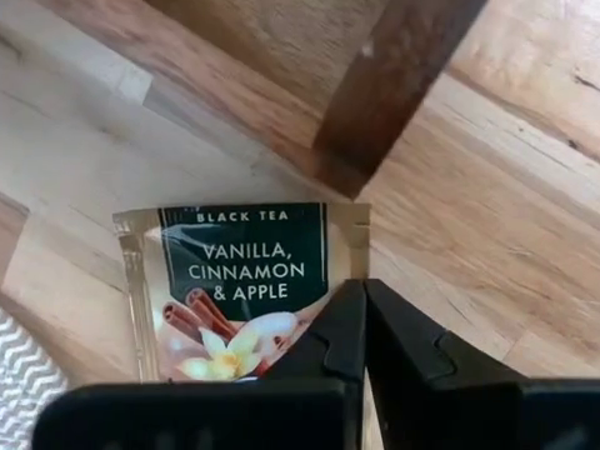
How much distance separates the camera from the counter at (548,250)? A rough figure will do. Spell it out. Nine centimetres
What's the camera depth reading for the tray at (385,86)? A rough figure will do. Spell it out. Nine centimetres
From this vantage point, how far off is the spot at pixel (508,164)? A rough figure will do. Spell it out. Nine centimetres
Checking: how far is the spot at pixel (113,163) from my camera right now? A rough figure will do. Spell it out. Ten centimetres
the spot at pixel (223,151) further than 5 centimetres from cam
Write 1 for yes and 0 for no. 1
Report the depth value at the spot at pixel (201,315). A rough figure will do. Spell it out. Ten centimetres
